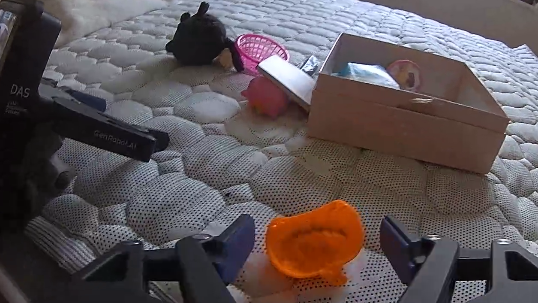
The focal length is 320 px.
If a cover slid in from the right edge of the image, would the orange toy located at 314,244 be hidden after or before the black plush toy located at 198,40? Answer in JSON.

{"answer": "before"}

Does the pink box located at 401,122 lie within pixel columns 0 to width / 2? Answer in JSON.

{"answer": "no"}

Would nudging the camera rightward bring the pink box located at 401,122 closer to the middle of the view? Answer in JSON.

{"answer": "yes"}

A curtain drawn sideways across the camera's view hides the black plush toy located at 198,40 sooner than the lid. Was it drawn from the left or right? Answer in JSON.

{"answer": "left"}

